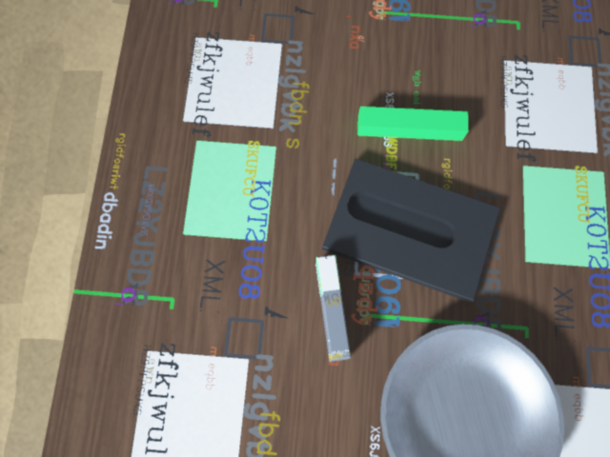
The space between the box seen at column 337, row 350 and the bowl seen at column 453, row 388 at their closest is 25 mm.
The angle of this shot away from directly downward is 16 deg.
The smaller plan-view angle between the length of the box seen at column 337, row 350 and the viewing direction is 9 deg.
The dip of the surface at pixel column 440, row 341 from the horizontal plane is 48 deg.
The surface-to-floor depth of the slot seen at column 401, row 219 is 8 mm.
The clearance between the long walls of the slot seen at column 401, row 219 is 21 mm.
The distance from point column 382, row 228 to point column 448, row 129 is 87 mm.
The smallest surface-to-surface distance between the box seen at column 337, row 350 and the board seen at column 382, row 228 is 6 mm.
